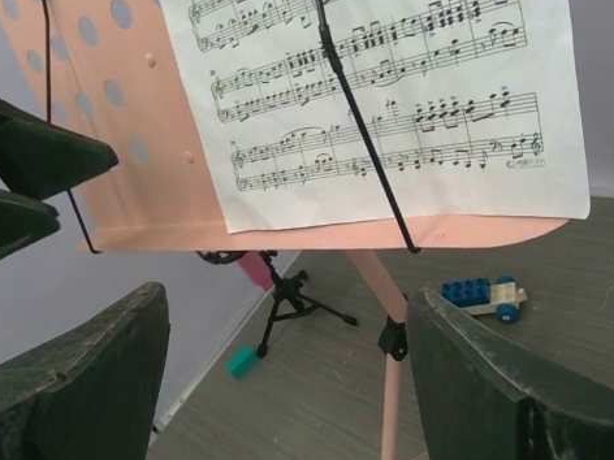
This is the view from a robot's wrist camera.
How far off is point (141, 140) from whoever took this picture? around 386 mm
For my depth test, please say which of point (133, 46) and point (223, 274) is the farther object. point (223, 274)
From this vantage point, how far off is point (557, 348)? around 700 mm
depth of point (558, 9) around 195 mm
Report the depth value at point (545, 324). around 732 mm
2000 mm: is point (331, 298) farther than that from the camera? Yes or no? no
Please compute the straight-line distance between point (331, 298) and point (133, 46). around 675 mm
